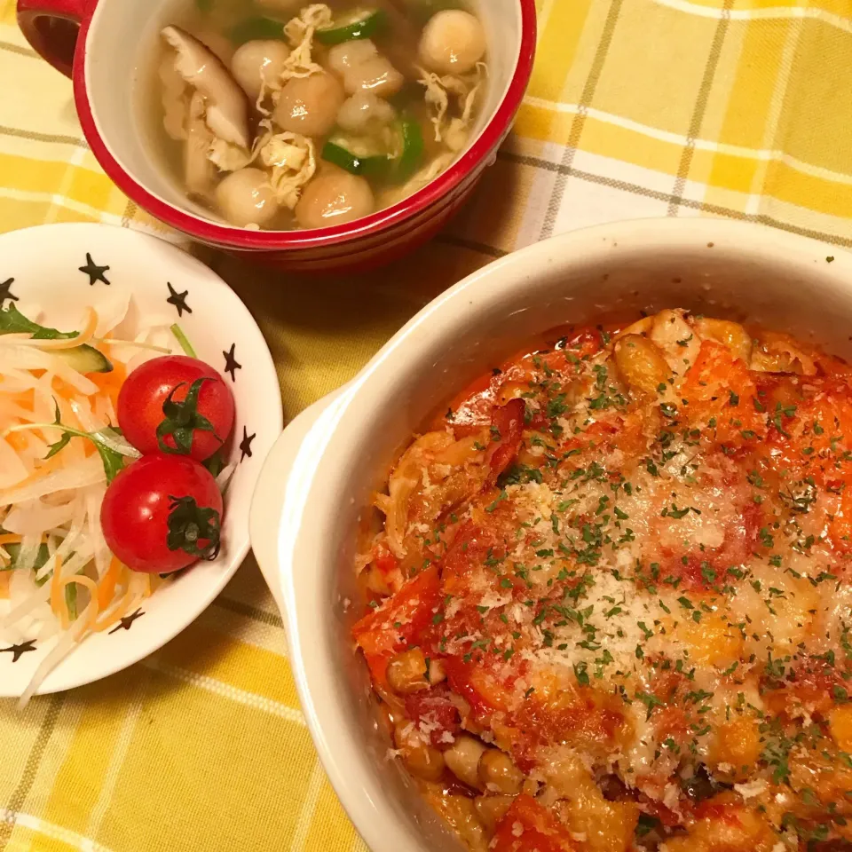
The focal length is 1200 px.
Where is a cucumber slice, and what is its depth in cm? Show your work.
Location: (352, 27)
Opposite edges: (317, 38), (385, 16)
Apparent span = √((385 − 317)² + (38 − 16)²) = 71 px
Actual span ≈ 1.9 cm
Depth = focal length × actual span / apparent span = 1200 × 1.9 / 71 = 32.1 cm
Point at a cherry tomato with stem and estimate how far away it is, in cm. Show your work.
Location: (162, 514)
Opposite edges: (104, 535), (221, 493)
Apparent span = √((221 − 104)² + (535 − 493)²) = 124 px
Actual span ≈ 2.9 cm
Depth = focal length × actual span / apparent span = 1200 × 2.9 / 124 = 28.1 cm
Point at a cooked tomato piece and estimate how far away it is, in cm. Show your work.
Location: (398, 621)
Opposite edges: (366, 660), (437, 568)
Apparent span = √((437 − 366)² + (660 − 568)²) = 116 px
Actual span ≈ 2.4 cm
Depth = focal length × actual span / apparent span = 1200 × 2.4 / 116 = 24.8 cm
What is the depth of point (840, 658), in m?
0.23
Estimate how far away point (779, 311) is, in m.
0.26
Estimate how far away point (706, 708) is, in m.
0.23
